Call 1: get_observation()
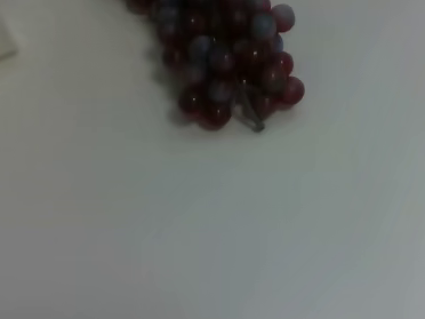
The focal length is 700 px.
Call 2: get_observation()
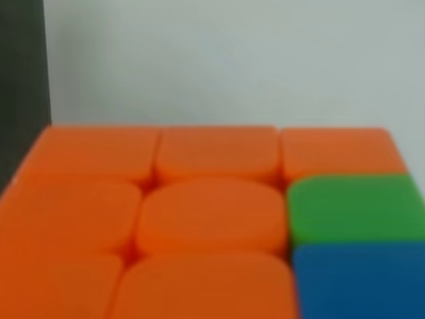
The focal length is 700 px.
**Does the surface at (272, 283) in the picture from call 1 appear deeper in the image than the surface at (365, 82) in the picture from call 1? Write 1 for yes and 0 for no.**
0

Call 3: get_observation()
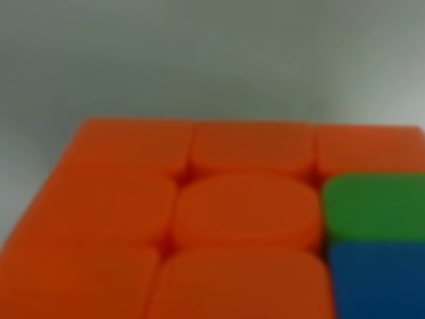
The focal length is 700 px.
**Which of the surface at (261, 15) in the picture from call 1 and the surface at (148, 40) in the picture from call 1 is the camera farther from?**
the surface at (148, 40) in the picture from call 1

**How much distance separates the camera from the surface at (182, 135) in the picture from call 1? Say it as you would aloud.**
forty-five centimetres

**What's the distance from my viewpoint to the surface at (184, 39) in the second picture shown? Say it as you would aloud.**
fifty-five centimetres

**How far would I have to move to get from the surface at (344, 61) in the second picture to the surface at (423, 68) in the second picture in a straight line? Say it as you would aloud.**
six centimetres

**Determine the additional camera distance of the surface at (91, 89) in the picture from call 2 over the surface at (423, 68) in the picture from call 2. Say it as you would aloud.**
thirty-six centimetres

